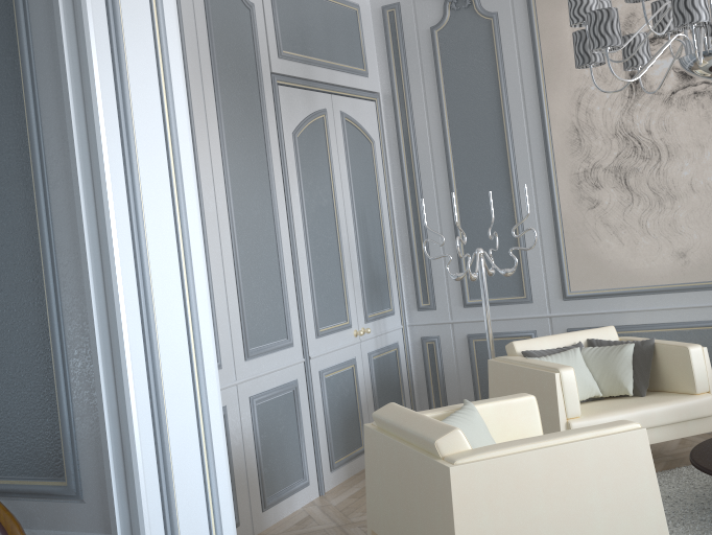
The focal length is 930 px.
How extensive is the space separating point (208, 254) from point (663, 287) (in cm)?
247

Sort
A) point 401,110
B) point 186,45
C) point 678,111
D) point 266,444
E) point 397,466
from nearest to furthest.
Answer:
point 397,466, point 186,45, point 266,444, point 678,111, point 401,110

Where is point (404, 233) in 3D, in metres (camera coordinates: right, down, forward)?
(0.29, -0.21, 5.57)

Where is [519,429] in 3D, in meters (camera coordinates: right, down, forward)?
(0.61, 0.61, 3.51)

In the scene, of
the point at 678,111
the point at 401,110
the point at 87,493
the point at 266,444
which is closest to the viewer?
the point at 87,493

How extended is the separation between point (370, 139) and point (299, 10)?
0.93 metres

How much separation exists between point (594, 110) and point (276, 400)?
2.33 metres

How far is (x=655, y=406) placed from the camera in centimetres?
415

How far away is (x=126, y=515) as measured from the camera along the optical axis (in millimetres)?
1937

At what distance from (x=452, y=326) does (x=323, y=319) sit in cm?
107

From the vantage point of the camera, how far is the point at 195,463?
2089 millimetres

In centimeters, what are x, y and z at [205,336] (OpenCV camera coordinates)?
(-35, 16, 215)

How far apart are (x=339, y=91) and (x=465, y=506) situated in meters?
2.94

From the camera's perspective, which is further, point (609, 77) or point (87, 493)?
point (609, 77)

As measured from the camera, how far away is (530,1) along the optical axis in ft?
16.7

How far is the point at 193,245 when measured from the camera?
215 centimetres

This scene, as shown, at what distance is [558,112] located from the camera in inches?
200

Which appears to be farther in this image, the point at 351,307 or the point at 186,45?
the point at 351,307

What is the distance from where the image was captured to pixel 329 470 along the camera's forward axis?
4.64m

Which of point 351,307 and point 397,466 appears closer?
point 397,466

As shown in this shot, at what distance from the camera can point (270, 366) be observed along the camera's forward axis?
4252 millimetres

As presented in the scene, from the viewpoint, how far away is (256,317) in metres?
4.18

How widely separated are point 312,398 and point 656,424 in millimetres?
1583
